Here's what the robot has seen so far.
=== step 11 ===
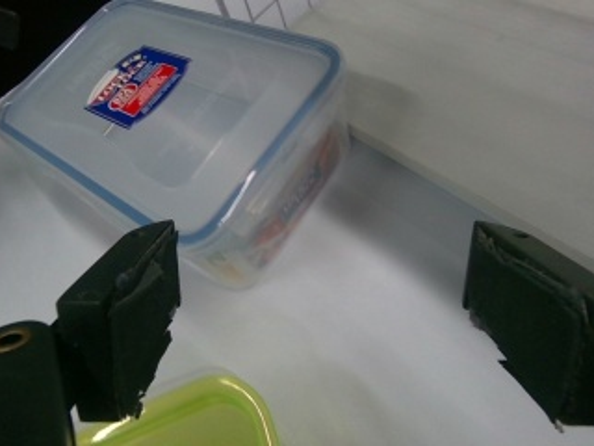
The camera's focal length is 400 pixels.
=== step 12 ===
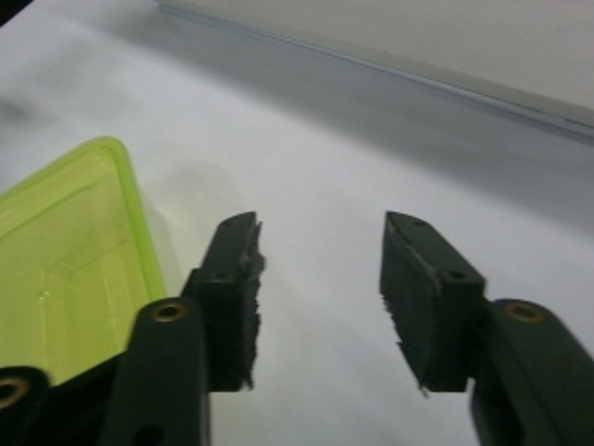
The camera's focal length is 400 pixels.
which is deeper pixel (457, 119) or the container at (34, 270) The container at (34, 270).
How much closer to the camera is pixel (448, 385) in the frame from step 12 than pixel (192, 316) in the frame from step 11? 13.9 cm.
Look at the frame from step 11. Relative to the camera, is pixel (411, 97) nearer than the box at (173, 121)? Nope.
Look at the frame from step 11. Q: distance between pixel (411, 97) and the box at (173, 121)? 13.5 cm.
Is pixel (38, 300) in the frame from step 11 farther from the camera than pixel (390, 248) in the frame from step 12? Yep.
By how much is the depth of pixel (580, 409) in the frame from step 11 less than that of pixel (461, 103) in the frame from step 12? 14.3 cm.
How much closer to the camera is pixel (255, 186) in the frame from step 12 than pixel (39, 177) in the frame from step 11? 7.7 cm.
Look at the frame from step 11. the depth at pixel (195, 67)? 20.3 cm.
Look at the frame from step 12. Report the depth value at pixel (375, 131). 21.9 cm.
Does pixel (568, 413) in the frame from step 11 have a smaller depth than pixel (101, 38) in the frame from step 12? Yep.
